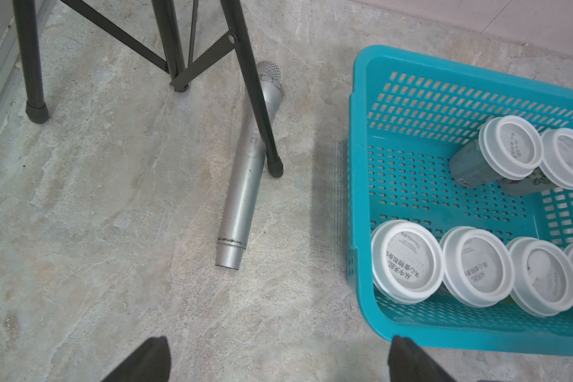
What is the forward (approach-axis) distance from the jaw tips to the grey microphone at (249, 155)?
About 22.1 cm.

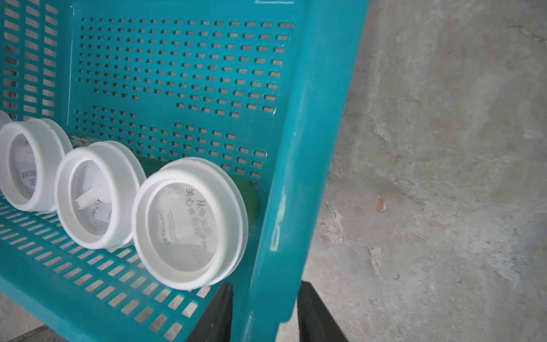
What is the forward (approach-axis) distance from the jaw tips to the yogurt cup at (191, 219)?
About 3.6 cm.

